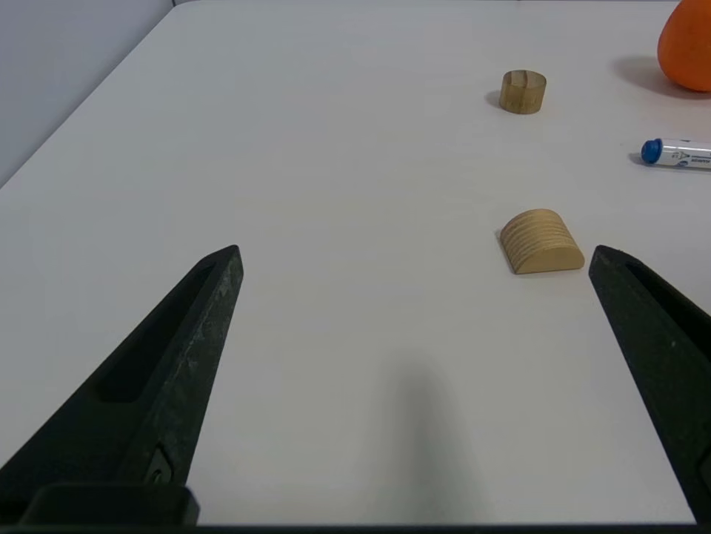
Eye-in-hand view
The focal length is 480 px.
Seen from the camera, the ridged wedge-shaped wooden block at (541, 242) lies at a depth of 23.2 centimeters.
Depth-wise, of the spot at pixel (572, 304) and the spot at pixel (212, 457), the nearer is the spot at pixel (212, 457).
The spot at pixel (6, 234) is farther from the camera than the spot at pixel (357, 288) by 4.1 centimeters.
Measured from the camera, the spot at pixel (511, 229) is 24.7 centimeters away.
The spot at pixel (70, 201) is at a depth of 29.8 centimeters.
